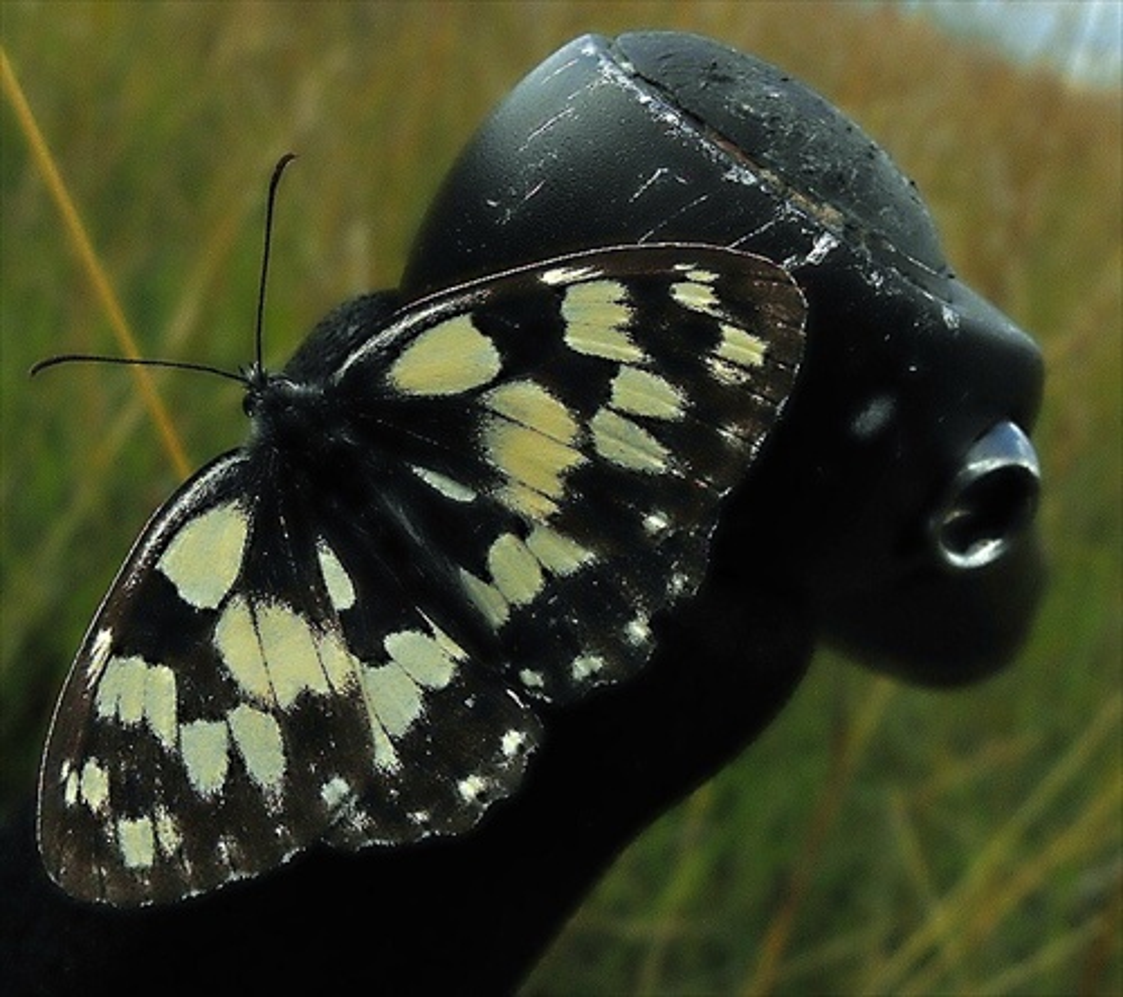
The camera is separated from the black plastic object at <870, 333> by 107 millimetres.
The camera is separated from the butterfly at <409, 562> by 105 millimetres.
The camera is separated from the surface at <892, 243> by 109 millimetres.
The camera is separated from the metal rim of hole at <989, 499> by 114 millimetres.
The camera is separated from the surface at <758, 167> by 107 millimetres.
